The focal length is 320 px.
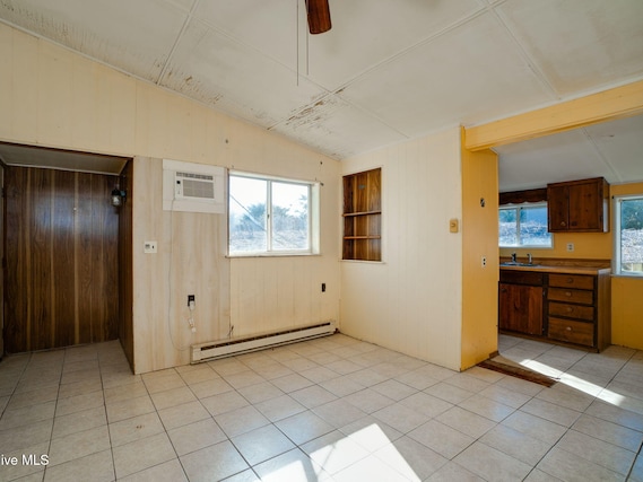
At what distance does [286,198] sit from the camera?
429 cm

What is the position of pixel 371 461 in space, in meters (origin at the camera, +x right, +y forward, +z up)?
(0.29, 1.91, -1.33)

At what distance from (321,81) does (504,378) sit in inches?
130

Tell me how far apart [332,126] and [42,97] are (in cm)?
275

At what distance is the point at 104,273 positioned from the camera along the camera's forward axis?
161 inches

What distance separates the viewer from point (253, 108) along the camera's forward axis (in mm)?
3427

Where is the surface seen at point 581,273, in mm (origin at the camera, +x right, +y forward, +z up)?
(3151, 3990, -398)

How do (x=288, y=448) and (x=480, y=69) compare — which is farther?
(x=480, y=69)

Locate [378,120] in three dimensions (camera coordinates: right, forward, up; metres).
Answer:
(0.59, 3.39, 1.29)

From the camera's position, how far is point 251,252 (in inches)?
155

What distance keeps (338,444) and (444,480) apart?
2.10ft

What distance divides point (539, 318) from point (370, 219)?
261 centimetres

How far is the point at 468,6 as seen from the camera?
6.38 ft

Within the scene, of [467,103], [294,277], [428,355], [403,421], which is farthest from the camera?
[294,277]

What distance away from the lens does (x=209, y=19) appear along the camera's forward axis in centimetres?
225

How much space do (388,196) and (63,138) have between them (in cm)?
340

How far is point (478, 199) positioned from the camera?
3540mm

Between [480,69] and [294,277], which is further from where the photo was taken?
[294,277]

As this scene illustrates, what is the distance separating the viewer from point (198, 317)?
135 inches

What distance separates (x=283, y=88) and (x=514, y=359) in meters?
3.85

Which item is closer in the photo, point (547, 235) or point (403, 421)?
point (403, 421)

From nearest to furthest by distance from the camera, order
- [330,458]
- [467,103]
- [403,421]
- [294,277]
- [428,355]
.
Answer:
[330,458]
[403,421]
[467,103]
[428,355]
[294,277]

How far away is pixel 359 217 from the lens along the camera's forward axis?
4664 mm
